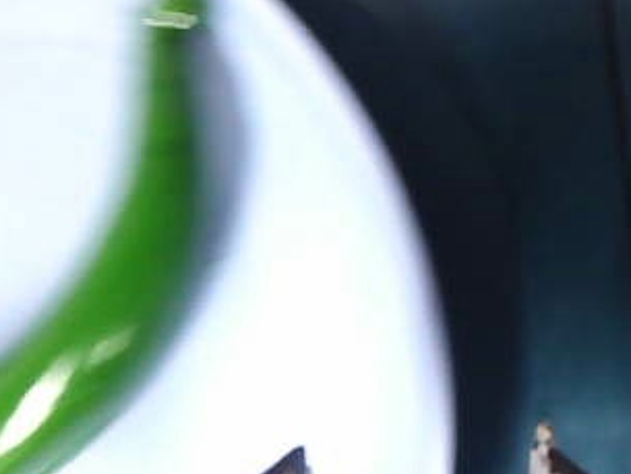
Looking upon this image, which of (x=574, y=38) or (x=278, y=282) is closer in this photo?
(x=574, y=38)

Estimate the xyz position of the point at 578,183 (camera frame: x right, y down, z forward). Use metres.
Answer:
(0.046, -0.010, 0.161)

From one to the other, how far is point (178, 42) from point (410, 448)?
3.26 inches

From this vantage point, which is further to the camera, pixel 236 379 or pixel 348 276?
pixel 236 379

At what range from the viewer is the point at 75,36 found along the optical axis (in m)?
0.19

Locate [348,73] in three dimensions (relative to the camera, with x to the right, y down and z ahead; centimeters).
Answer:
(0.6, -3.1, 17.9)

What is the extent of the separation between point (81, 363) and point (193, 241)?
0.03 metres

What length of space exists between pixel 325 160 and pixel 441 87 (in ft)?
0.08

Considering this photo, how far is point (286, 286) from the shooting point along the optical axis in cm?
18.2

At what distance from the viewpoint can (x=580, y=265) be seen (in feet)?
0.53

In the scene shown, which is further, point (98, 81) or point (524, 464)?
point (98, 81)

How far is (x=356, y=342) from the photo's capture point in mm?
175

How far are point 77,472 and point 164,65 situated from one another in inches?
3.85

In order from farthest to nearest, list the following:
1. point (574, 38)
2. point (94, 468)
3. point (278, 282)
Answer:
point (94, 468)
point (278, 282)
point (574, 38)

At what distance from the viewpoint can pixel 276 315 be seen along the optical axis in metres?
0.18

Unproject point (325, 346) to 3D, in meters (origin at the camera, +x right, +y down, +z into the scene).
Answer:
(0.002, 0.021, 0.180)

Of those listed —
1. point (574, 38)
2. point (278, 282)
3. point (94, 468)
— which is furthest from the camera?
point (94, 468)

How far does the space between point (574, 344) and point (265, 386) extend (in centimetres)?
6.3

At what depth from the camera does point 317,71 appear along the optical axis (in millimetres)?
151

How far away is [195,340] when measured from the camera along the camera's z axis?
195 millimetres

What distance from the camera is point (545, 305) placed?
166mm

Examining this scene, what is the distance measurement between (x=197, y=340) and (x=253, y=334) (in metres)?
0.01

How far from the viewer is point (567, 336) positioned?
164mm
